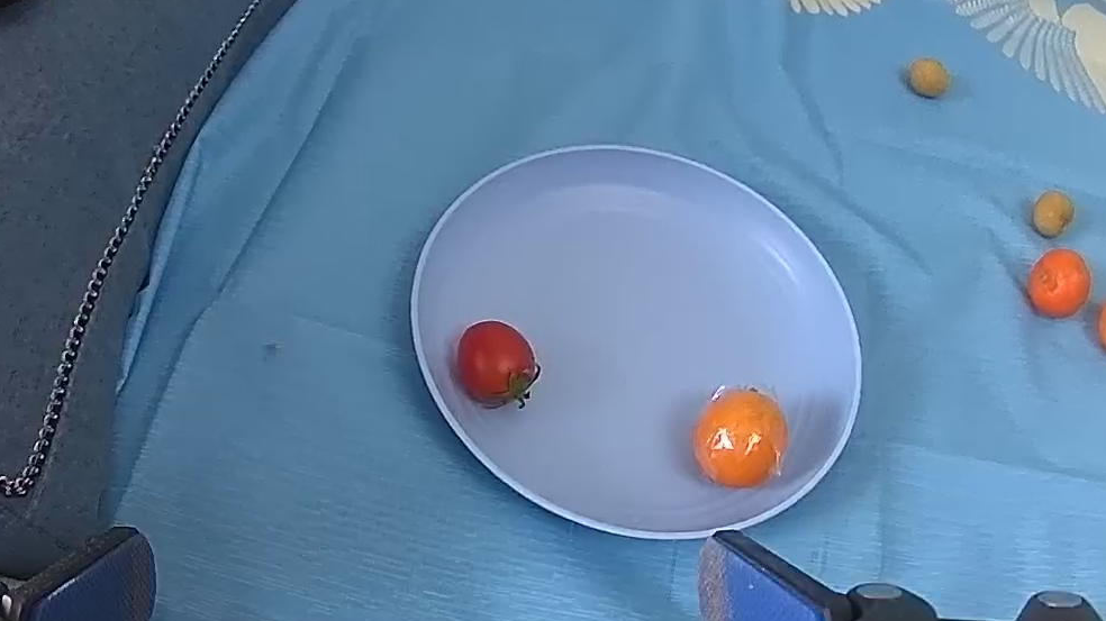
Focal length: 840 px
| the red cherry tomato at (496,362) observed depth | 12.7 inches. |
| width of the red cherry tomato at (496,362) | 1.2 inches. |
| distance from the pale blue plate at (652,281) to the orange at (739,438) | 3.8 inches. |
| nearer to lens (the pale blue plate at (652,281) / the orange at (739,438)) | The orange. |
